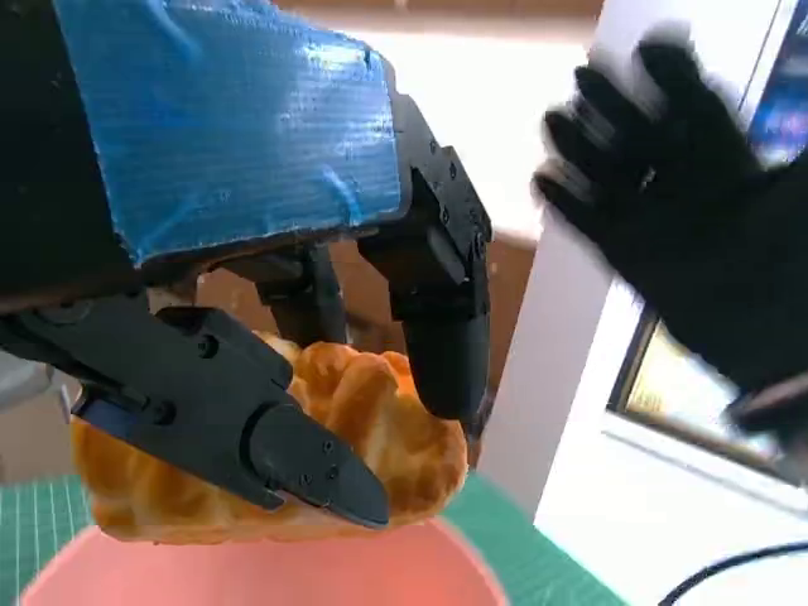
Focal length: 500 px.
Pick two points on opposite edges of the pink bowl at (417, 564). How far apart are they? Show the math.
Real size ≈ 18.9 cm
Edges: (49, 563), (482, 563)
Apparent size = 482 − 49 = 433 px
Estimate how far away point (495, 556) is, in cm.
38.8
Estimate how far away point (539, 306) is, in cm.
92.1
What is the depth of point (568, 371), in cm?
89.9
